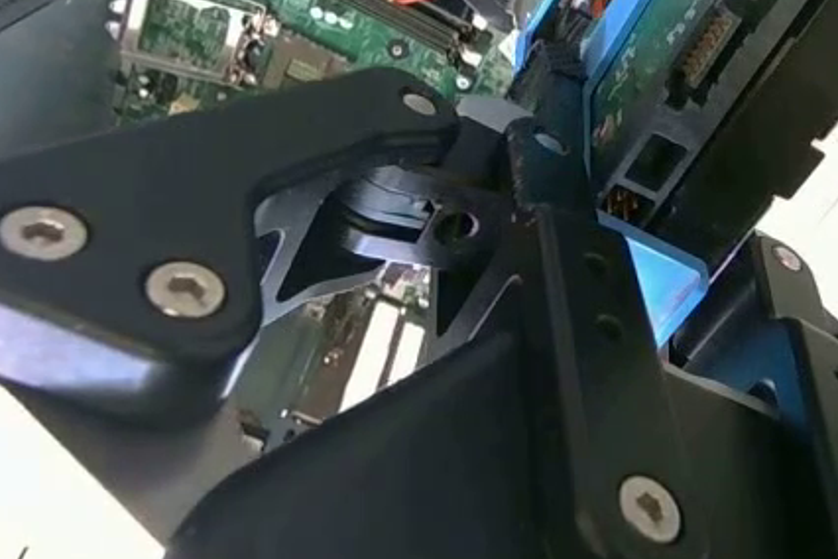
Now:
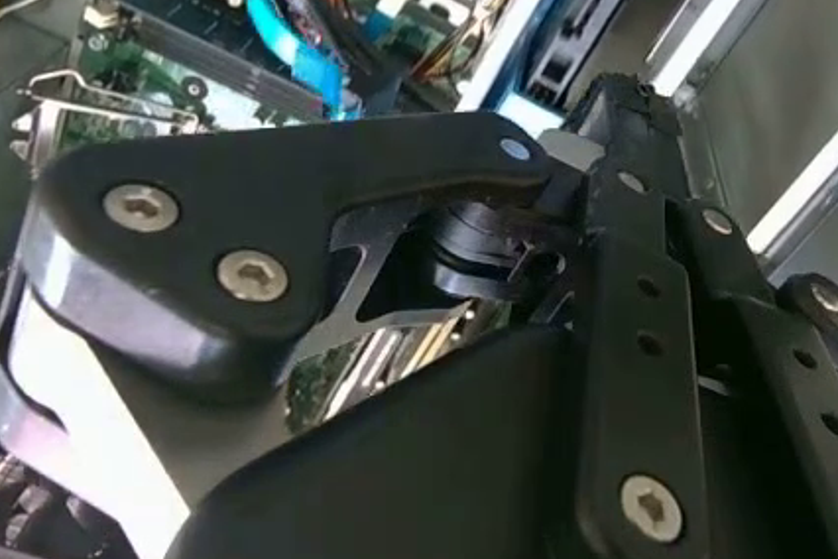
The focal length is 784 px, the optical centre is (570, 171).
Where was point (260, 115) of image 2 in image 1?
[321, 4]
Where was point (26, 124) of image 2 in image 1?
[120, 7]
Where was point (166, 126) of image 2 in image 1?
[239, 15]
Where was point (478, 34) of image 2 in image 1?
out of view
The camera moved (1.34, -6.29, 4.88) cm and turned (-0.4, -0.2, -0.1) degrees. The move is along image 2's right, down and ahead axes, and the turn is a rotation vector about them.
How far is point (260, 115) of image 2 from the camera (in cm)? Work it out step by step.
In image 1: (321, 4)
Lens distortion: small
Without the rotation = (321, 4) rotated by (0.4, 0.2, 0.1) degrees = (324, -2)
Parallax in y = -2 - 115 = -117 px
Pixels from centre = -2 - 171 = -173 px
Depth = (focal length * move down - pixels from centre * move ahead) / parallax = (784 * (-6.29) - (-173) * 4.88) / (-117) = (-4931.36 - (-844.24)) / (-117) = -4087.12 / (-117) = 34.9 cm
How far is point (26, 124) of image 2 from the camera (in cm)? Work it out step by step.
In image 1: (120, 7)
Lens distortion: small
Without the rotation = (120, 7) rotated by (0.4, 0.2, 0.1) degrees = (123, 1)
Parallax in y = 1 - 124 = -123 px
Pixels from centre = 1 - 171 = -170 px
Depth = (focal length * move down - pixels from centre * move ahead) / parallax = (784 * (-6.29) - (-170) * 4.88) / (-123) = (-4931.36 - (-829.6)) / (-123) = -4101.76 / (-123) = 33.3 cm
